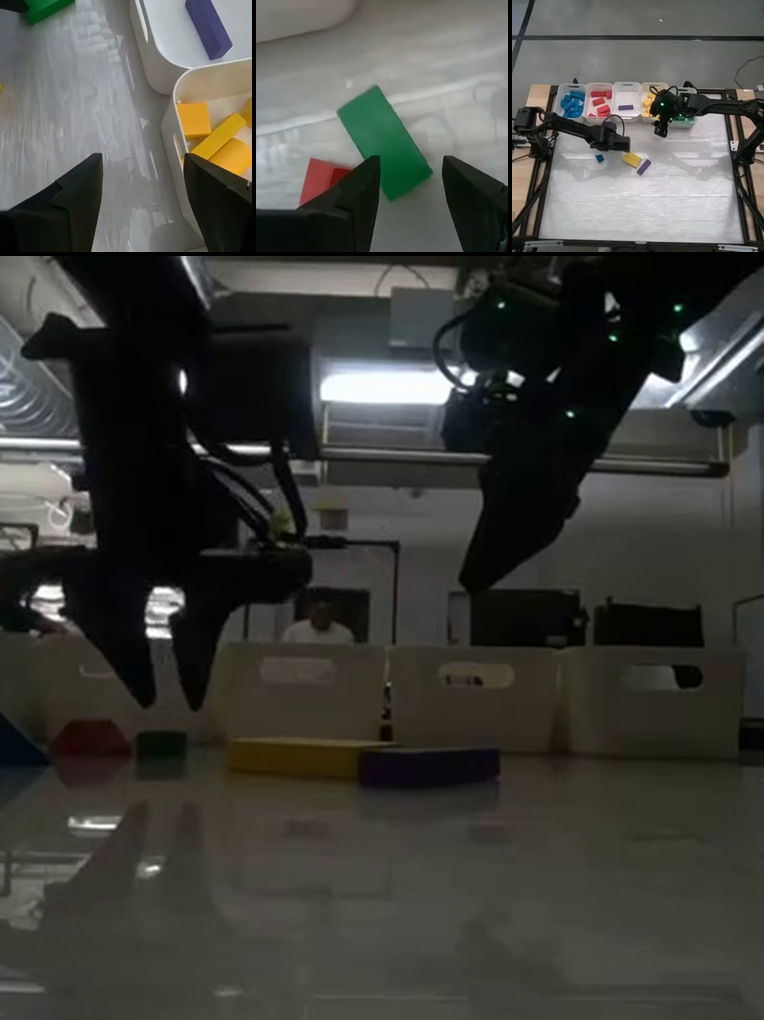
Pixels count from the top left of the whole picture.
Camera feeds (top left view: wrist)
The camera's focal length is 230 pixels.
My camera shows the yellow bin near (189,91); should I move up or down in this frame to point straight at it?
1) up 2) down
1
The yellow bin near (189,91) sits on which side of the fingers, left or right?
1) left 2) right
2
